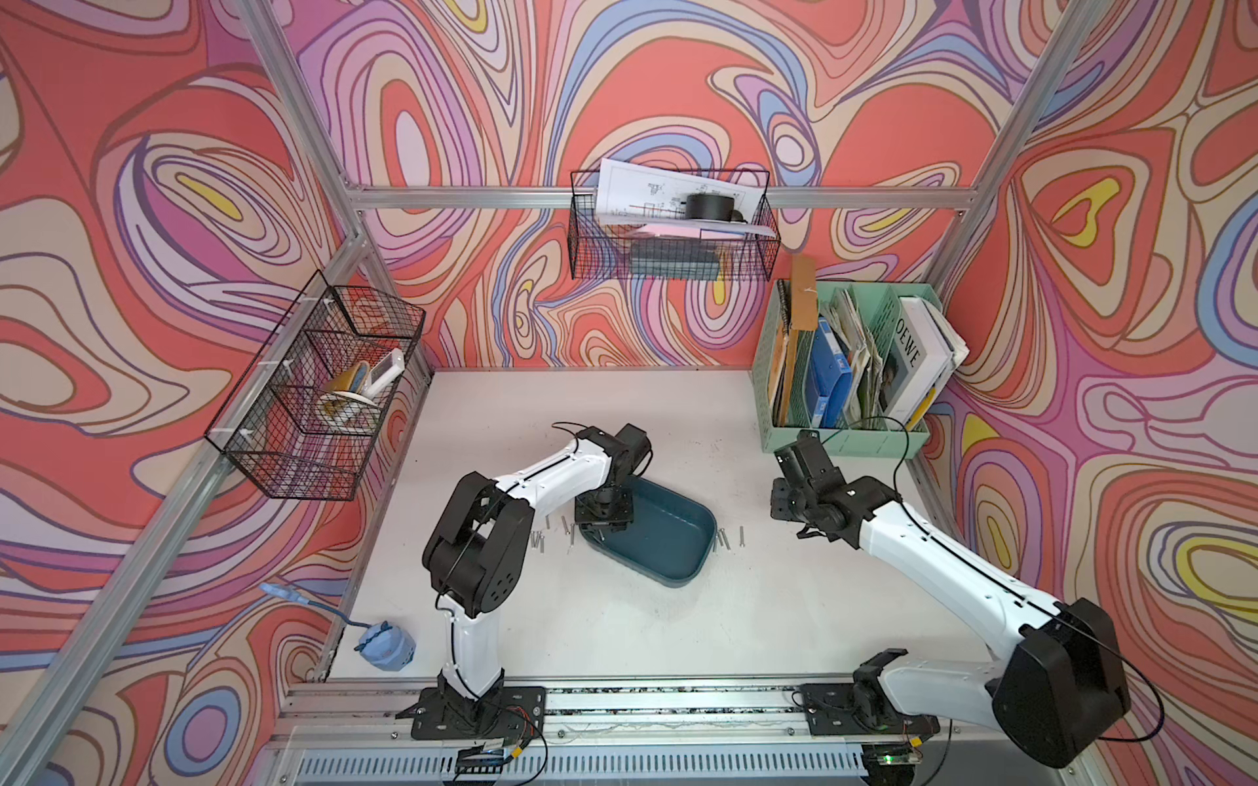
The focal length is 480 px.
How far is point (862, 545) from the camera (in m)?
0.575
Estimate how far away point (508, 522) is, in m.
0.497
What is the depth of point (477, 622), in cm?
53.1
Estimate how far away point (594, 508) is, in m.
0.786
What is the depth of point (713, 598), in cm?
87.2
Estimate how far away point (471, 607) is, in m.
0.511
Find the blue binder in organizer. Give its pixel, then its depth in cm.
(830, 392), 95.5 cm
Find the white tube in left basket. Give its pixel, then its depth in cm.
(384, 373), 75.5 cm
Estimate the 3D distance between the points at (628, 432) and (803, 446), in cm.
27.6
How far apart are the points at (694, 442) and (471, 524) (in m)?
0.629
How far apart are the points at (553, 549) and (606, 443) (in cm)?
34.2
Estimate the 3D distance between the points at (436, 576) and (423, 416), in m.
0.707
